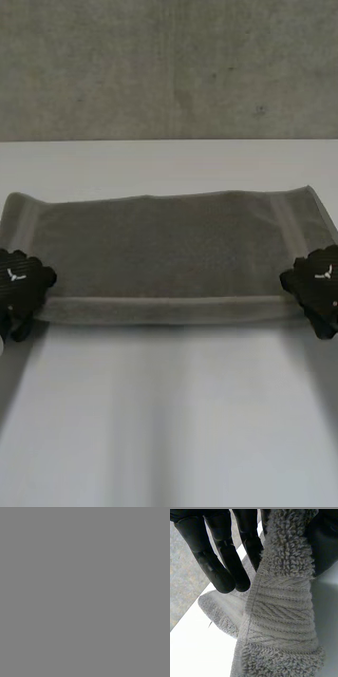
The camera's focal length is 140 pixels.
Question: Let me check the distance from the point at (326, 585) to the point at (239, 550). Answer in m.
Answer: Looks like 0.437 m.

Question: Check whether the point at (326, 585) lies at a greater depth than the point at (175, 559).
Answer: No.

Question: Is the point at (239, 550) more in the foreground than the point at (322, 601)?
Answer: No.

Question: For this image, determine the depth of the point at (179, 561). Answer in m.
Answer: 0.581 m or so.

